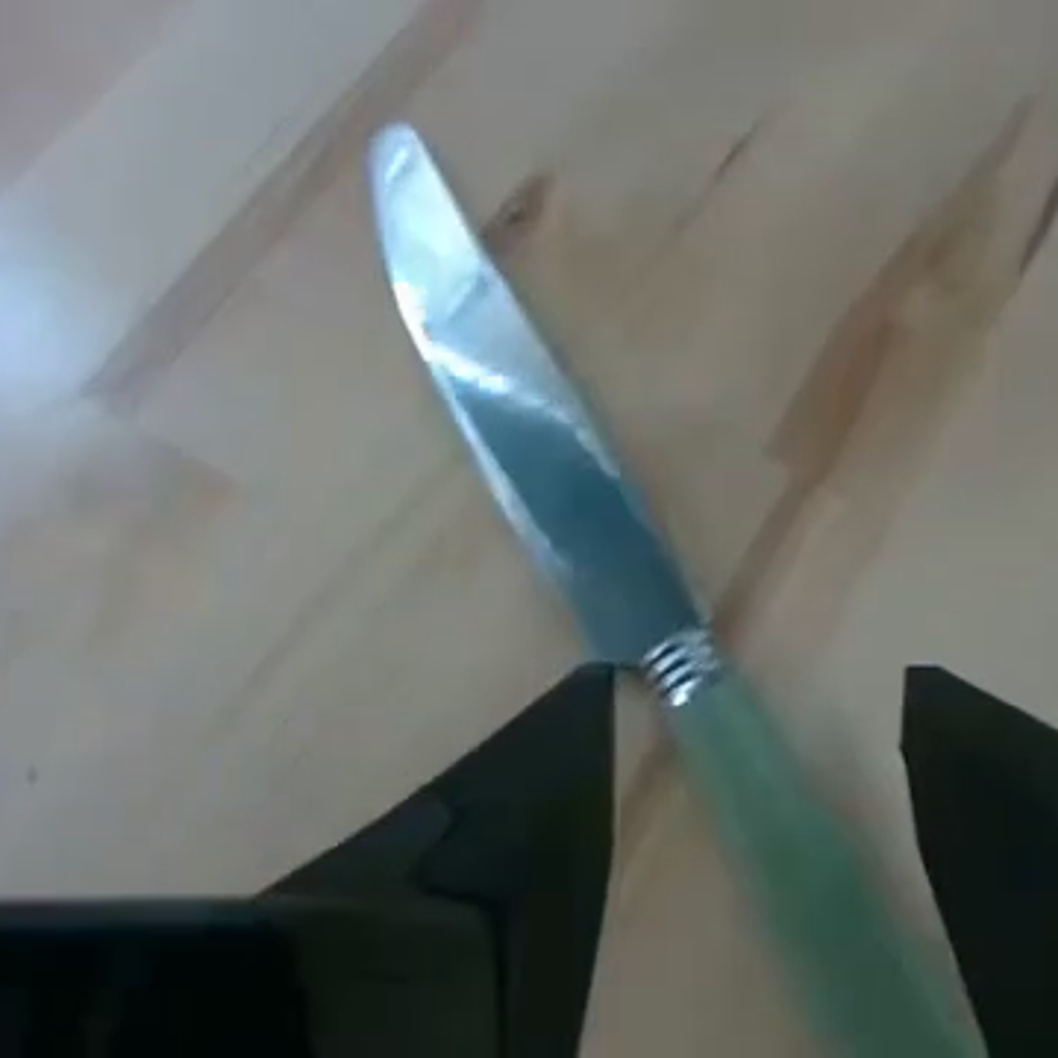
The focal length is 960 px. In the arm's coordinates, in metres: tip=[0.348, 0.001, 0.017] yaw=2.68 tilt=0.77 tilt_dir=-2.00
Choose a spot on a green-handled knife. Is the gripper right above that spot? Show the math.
Green-handled knife: at (565, 504)
Going straight down, the gripper lands at: (753, 751)
Offset right in the image ~ -0.028 m
Offset up in the image ~ 0.039 m
Image right, in the arm's axes = (cos(yaw), sin(yaw)) = (cos(2.68), sin(2.68)) = (-0.895, 0.445)
Image up, in the arm's axes = (-sin(yaw), cos(yaw)) = (-0.445, -0.895)
Move = offset right * image right + offset up * image up = -0.028 * (-0.895, 0.445) + 0.039 * (-0.445, -0.895) = (0.008, -0.047) m
New position = tip + move = (0.348, 0.001) + (0.008, -0.047) = (0.356, -0.046) m
Distance to move = sqrt(0.008**2 + (-0.047)**2) = 0.048 m
Lined up (within 0.02 m)? 0.048 >= 0.02, so no
